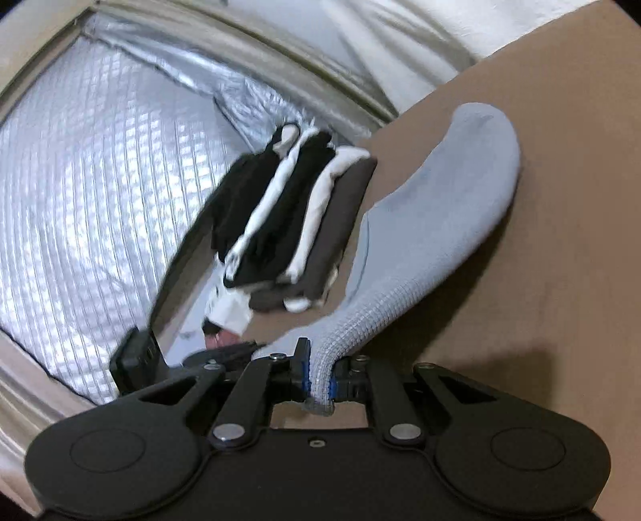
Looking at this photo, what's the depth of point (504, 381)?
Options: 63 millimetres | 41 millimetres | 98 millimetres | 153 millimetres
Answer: 153 millimetres
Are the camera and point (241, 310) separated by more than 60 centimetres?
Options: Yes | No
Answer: Yes
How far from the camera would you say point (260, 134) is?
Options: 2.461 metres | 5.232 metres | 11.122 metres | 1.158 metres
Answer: 1.158 metres
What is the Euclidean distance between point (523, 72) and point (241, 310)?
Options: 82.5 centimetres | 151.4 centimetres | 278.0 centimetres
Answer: 82.5 centimetres
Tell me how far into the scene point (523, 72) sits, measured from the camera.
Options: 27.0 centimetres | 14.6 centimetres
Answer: 27.0 centimetres
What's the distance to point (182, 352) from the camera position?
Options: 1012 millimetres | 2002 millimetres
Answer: 1012 millimetres
